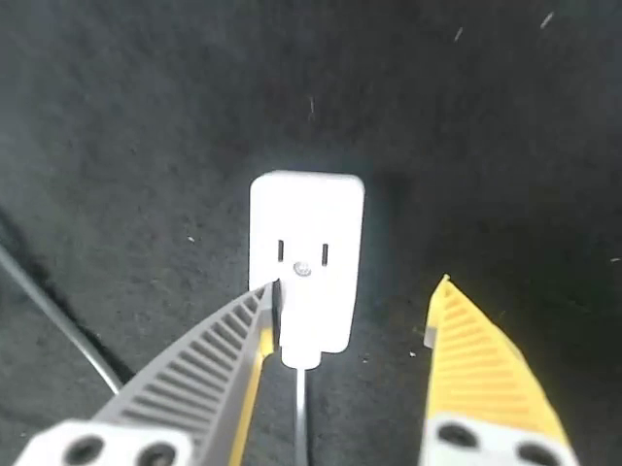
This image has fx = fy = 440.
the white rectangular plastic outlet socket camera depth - 12.0 centimeters
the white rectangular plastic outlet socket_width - 3.0 centimeters
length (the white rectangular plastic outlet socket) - 5.6 centimeters
